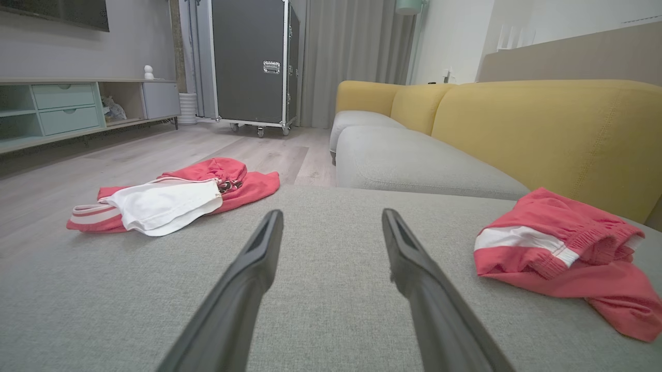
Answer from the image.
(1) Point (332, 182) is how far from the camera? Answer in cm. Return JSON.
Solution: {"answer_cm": 166.5}
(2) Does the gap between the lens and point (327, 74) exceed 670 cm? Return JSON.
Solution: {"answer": false}
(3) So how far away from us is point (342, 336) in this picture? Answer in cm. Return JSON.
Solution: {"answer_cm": 20.9}
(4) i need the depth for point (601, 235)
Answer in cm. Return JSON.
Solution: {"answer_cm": 24.1}
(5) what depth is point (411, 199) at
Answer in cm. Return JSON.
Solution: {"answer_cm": 48.2}
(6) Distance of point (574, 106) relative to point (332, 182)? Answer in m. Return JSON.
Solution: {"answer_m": 1.197}
